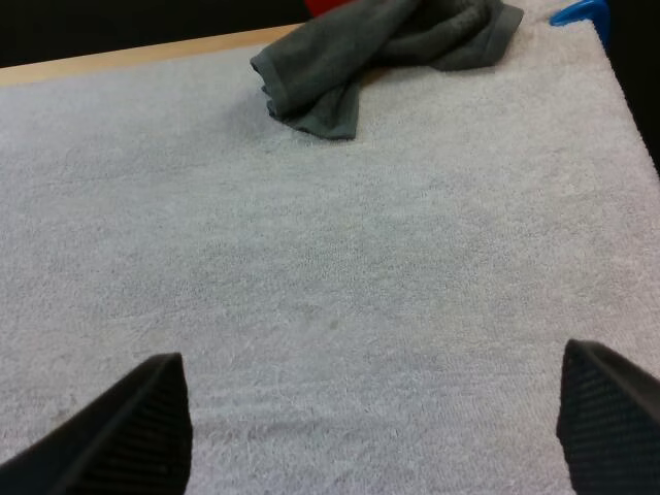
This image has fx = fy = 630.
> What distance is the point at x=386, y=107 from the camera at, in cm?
About 56.4 centimetres.
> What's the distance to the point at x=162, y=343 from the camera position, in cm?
About 42.6 centimetres.
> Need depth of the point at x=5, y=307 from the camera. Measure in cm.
About 48.0 centimetres.
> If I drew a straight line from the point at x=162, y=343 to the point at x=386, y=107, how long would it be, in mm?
About 287 millimetres.
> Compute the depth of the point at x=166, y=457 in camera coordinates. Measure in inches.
About 4.0 inches.
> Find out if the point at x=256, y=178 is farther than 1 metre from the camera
No.
